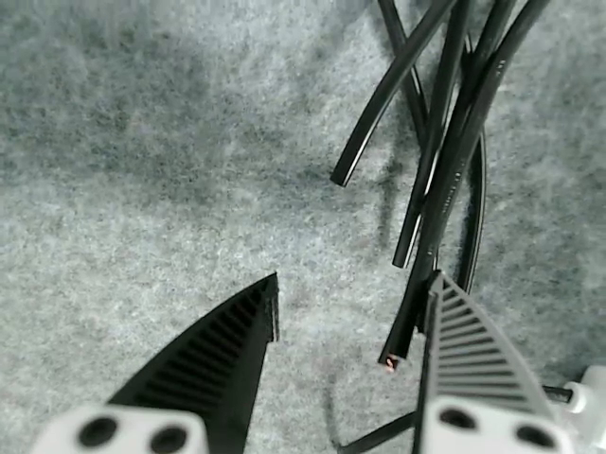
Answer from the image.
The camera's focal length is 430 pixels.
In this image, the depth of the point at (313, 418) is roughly 0.18m.
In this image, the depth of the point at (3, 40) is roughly 0.12m.
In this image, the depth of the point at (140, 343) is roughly 0.16m.
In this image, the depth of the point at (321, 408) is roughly 0.18m.
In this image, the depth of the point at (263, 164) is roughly 0.14m.
